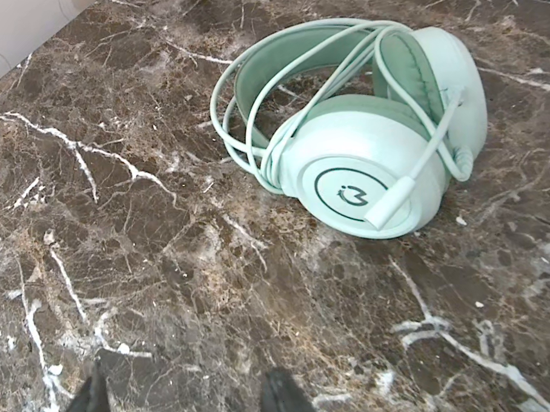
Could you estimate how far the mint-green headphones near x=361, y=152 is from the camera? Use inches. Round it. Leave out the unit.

10

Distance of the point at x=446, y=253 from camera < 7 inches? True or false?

False

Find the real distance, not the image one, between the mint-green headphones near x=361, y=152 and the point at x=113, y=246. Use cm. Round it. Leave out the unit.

23

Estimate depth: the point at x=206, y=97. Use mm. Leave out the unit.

430

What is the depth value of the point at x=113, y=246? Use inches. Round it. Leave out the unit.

14

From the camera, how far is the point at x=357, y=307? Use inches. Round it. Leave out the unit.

12

